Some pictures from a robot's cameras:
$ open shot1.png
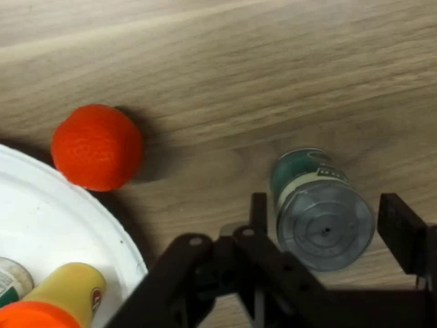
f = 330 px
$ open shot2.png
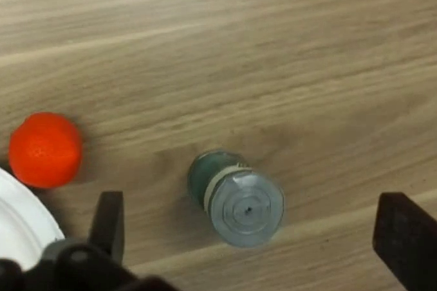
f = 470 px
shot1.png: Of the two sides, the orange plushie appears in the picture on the left.
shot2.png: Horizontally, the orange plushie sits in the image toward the left.
